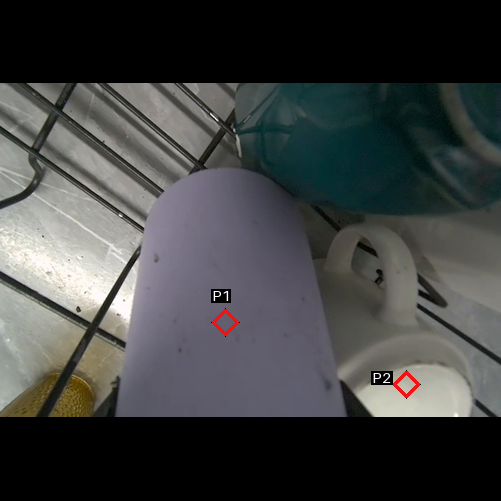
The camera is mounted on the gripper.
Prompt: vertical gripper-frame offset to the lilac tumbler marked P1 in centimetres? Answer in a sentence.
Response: The vertical component of the lilac tumbler marked P1's offset from the gripper axis, in the wrist image, is 3.8 centimetres up.

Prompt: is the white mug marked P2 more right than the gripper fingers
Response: yes

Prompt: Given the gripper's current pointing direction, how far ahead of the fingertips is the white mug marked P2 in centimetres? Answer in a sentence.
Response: For the fingertips to be even with the white mug marked P2, the arm must advance 1.1 centimetres.

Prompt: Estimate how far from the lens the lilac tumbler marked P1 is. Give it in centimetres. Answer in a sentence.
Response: From where the picture was taken, the lilac tumbler marked P1 is about 7.0 centimetres away.

